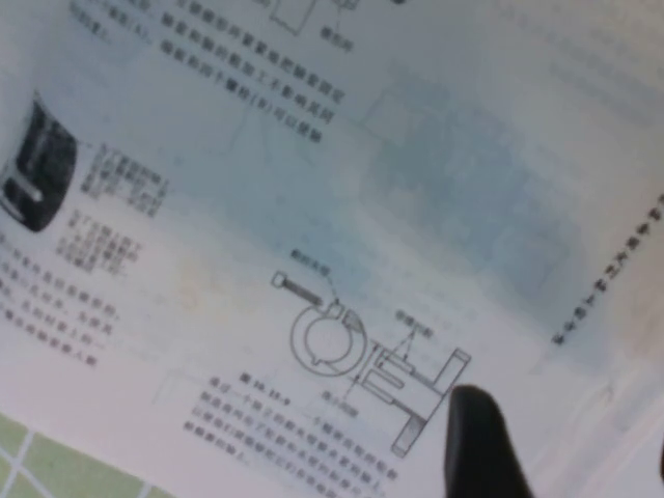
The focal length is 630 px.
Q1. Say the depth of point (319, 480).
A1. 176 millimeters

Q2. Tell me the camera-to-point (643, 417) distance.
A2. 153 millimeters

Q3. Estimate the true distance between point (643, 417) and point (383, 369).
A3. 64 millimeters

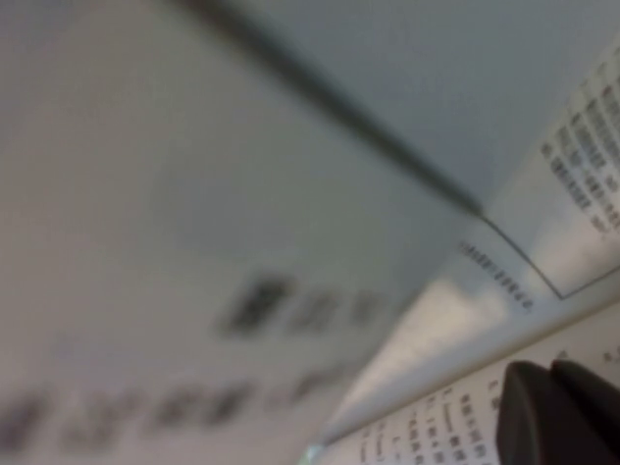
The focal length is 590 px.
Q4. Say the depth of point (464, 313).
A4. 157 millimeters

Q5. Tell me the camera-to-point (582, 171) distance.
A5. 142 millimeters

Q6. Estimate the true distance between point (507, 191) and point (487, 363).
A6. 46 millimeters

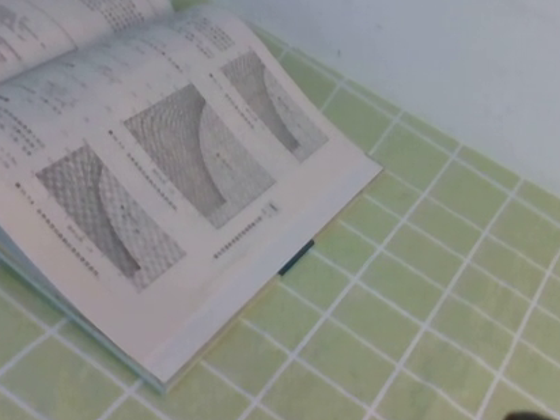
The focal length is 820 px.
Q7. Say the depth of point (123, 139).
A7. 458 millimeters

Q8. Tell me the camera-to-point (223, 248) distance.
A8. 457 millimeters

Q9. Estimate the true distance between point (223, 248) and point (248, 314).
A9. 44 millimeters

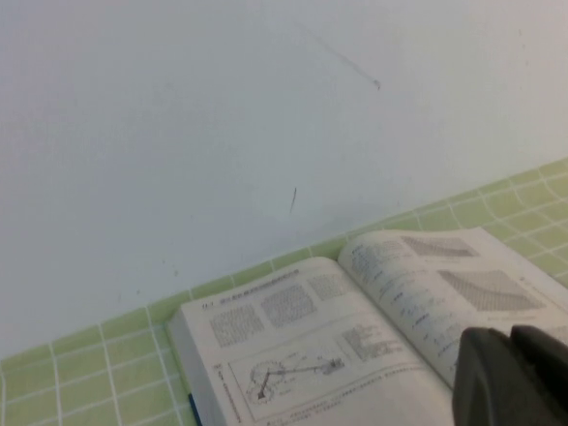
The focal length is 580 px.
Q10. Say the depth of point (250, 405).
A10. 490 millimeters

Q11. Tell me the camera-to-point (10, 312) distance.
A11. 557 millimeters

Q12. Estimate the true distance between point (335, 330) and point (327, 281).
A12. 79 millimeters

